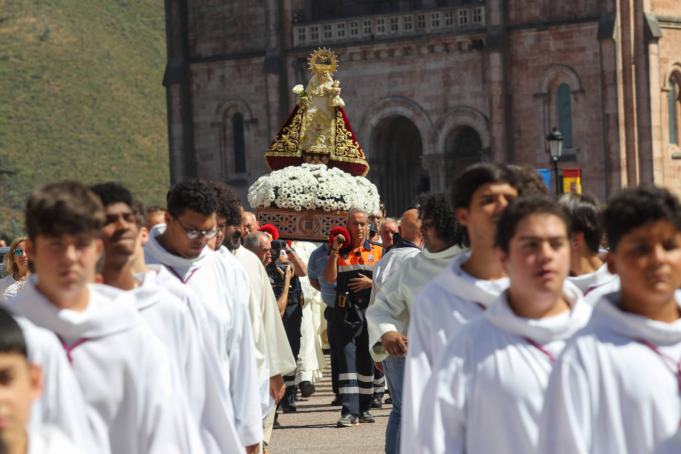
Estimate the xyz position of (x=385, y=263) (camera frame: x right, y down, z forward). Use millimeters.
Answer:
(371, 305, 15998)

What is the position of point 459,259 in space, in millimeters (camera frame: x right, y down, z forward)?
(513, 142, 8317)

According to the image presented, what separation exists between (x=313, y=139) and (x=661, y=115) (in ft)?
106

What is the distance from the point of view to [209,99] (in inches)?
2617

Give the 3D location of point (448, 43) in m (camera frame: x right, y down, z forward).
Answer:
(3.24, -5.47, 57.77)

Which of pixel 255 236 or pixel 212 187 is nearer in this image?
pixel 212 187

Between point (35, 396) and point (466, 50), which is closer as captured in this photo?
point (35, 396)

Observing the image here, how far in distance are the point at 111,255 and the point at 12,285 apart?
9407 mm

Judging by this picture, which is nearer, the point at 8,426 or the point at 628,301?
the point at 8,426

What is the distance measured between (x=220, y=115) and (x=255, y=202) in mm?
44091

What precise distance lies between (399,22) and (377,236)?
33.7 meters

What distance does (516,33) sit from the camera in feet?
185

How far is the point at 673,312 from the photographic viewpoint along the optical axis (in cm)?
662

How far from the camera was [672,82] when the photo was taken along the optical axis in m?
56.0

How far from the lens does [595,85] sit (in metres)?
54.3

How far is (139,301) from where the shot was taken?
801 cm

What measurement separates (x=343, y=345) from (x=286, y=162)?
16.5ft

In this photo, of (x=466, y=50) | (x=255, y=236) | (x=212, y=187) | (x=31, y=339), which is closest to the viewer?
(x=31, y=339)

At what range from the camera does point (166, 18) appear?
223 ft

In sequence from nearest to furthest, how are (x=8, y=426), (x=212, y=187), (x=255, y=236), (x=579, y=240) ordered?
(x=8, y=426) → (x=579, y=240) → (x=212, y=187) → (x=255, y=236)

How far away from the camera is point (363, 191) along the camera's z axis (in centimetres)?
2207

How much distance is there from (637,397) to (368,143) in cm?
5469

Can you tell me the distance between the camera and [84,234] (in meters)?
6.70
